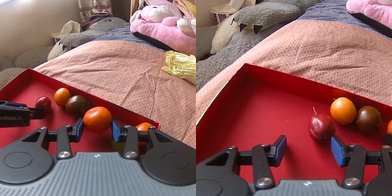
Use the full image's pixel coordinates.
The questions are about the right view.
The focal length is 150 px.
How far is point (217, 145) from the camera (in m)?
0.148
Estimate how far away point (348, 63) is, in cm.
28.4
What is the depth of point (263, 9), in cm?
59.3
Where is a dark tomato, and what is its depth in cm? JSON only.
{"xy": [369, 120], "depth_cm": 18.1}
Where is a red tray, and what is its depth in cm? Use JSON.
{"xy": [258, 107], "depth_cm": 19.3}
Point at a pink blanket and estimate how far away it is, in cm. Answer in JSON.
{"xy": [326, 54], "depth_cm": 28.9}
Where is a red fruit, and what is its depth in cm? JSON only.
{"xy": [321, 127], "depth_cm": 16.2}
